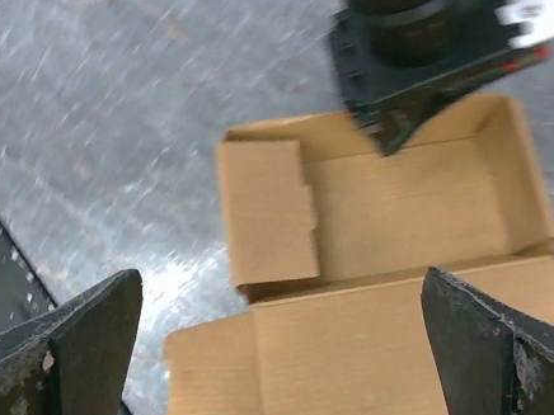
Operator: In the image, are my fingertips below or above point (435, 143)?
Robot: Below
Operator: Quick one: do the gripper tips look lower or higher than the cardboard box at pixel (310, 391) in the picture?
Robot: Higher
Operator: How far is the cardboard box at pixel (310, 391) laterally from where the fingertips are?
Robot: Right 1.3 centimetres
